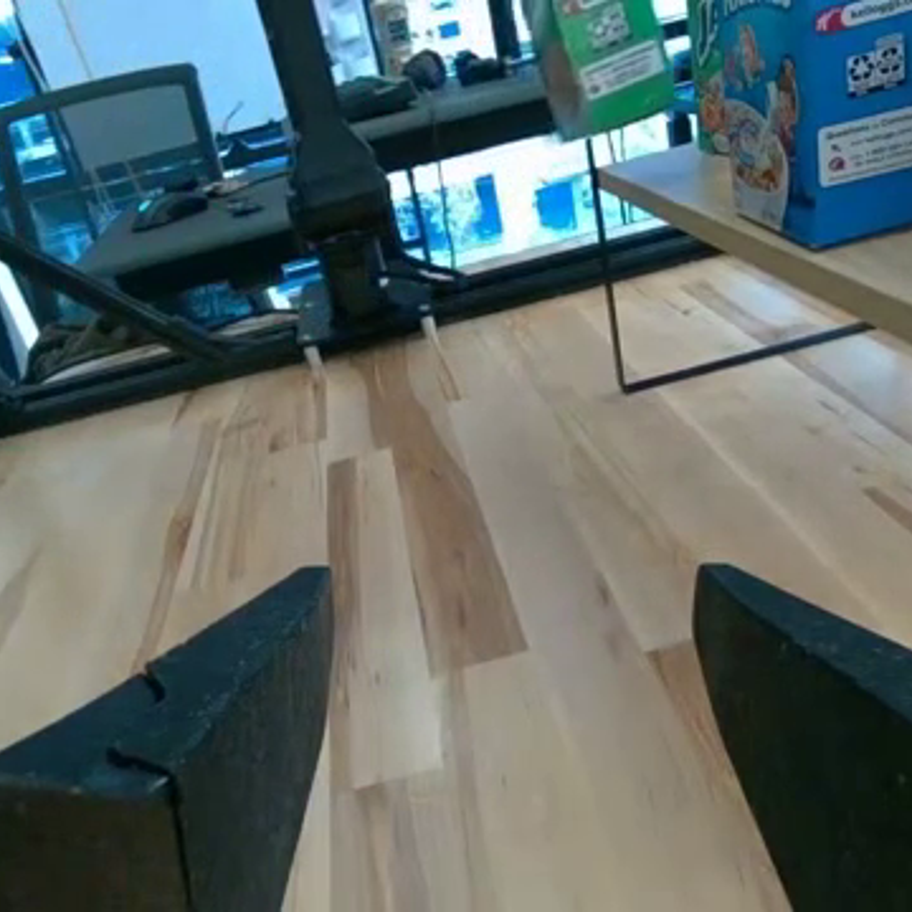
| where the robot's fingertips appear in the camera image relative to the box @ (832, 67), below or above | below |
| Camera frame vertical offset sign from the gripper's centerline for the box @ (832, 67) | up |
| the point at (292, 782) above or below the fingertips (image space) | below |
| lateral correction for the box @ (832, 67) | right: 4.1 inches |
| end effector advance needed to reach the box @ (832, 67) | 6.9 inches |
